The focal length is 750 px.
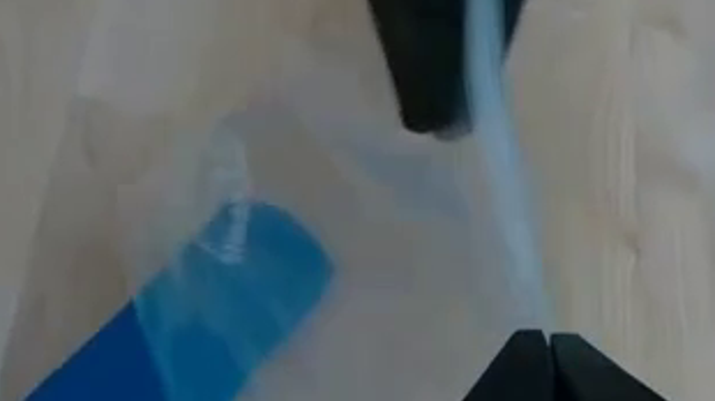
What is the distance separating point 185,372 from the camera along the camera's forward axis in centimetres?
26.7

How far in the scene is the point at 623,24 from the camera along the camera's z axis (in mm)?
402

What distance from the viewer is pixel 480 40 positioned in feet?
0.405

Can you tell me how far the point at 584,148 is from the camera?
0.365 metres

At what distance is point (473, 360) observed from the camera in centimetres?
31.0

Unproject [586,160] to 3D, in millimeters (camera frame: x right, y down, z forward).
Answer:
(115, -20, 363)

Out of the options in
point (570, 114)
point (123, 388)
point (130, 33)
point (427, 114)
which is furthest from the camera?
point (570, 114)

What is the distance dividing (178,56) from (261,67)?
0.109 ft

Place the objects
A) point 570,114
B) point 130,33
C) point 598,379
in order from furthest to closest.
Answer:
1. point 570,114
2. point 130,33
3. point 598,379

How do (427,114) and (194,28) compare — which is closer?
(427,114)

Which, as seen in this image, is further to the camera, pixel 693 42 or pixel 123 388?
pixel 693 42

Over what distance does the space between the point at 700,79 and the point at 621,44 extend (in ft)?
0.176

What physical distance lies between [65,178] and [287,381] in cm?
11.0

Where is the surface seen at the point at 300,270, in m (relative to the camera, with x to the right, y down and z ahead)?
(-0.021, 0.028, 0.297)

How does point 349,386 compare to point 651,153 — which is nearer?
point 349,386

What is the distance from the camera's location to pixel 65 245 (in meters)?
0.285

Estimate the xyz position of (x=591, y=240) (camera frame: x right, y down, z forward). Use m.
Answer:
(0.112, 0.019, 0.347)

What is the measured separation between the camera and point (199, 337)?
0.275m

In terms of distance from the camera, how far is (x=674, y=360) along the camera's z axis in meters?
0.336

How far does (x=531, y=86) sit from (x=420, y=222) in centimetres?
9.9

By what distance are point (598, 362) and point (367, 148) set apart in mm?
248

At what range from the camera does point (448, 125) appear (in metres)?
0.131

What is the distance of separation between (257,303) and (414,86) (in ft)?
0.579
